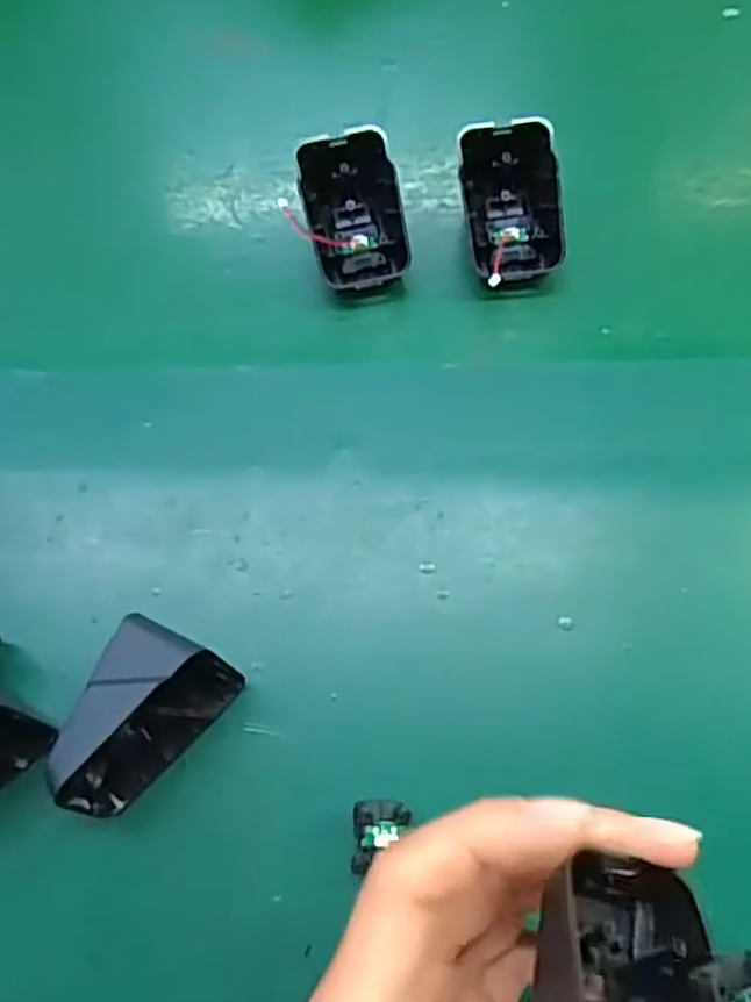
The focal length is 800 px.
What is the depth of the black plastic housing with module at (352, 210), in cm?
37.2
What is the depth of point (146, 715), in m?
0.263
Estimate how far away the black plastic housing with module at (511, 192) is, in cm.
37.3
